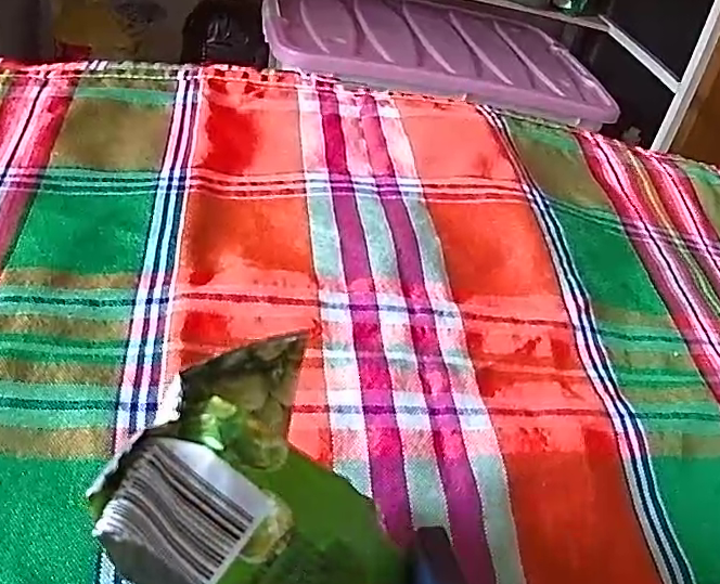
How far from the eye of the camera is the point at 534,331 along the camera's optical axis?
0.660 feet

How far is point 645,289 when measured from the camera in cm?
23.8

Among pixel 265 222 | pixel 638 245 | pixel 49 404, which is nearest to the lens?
pixel 49 404

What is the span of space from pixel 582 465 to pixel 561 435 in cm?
1.0

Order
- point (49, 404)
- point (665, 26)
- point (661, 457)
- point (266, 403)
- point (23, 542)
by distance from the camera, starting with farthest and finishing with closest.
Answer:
point (665, 26), point (661, 457), point (49, 404), point (23, 542), point (266, 403)

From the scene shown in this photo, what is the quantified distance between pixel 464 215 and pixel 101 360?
135 millimetres

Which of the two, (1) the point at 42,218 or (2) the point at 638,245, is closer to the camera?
(1) the point at 42,218

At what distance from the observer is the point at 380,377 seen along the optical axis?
17.2cm

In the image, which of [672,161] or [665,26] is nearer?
[672,161]

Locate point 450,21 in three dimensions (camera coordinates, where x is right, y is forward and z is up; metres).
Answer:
(0.159, 1.065, 0.462)

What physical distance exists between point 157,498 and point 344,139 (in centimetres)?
19.7

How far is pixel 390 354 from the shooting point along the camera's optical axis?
17.9 cm

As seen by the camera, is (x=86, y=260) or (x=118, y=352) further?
(x=86, y=260)

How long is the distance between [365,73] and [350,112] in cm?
61.4

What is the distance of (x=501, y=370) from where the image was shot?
0.186 m

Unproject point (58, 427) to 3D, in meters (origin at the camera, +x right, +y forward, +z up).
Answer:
(-0.070, 0.141, -0.030)

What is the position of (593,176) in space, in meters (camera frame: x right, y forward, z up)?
(0.107, 0.291, 0.055)

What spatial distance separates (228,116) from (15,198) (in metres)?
0.090

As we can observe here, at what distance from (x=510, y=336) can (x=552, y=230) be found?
62 mm

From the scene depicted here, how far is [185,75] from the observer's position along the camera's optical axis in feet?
0.882

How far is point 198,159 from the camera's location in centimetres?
23.0

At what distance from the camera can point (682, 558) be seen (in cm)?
15.1

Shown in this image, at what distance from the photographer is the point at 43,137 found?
22.5 cm
